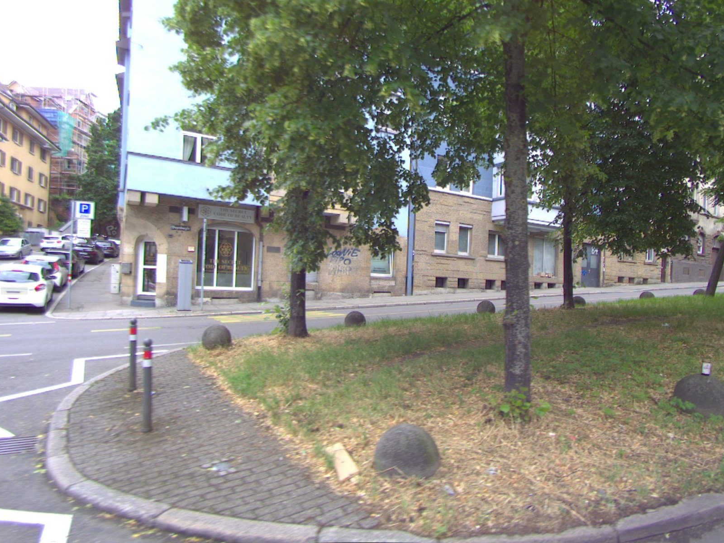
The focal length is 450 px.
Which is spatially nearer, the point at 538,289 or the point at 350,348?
the point at 350,348

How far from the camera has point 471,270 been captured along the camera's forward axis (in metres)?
24.1

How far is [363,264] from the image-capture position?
67.7 ft

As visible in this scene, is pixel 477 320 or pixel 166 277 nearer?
pixel 477 320

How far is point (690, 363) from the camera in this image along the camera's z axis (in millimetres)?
5888

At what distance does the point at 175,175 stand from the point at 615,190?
44.4 ft

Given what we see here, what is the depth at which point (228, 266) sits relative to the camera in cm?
1782

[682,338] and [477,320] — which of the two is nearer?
[682,338]

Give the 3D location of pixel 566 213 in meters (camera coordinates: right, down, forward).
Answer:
(5.07, -1.39, 10.98)

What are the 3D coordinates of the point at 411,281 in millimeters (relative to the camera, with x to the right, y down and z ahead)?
(2436, 474, 22048)

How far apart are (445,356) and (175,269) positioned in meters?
11.4

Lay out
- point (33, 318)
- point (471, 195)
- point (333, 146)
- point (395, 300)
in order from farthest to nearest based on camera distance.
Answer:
point (471, 195)
point (395, 300)
point (33, 318)
point (333, 146)

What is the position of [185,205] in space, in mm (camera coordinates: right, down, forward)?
(-6568, -2363, 16736)

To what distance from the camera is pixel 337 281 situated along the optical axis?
65.5 feet

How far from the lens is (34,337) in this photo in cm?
977

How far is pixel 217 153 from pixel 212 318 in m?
8.90

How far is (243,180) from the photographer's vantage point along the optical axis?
619 cm

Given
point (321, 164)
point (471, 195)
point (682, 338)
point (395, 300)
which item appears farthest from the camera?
point (471, 195)

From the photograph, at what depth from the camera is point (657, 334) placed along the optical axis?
25.0ft

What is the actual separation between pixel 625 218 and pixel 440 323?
3.89 meters

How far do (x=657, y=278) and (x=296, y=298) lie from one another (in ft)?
117

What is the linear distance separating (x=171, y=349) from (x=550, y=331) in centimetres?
720

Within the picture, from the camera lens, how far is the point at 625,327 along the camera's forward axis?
8.39m
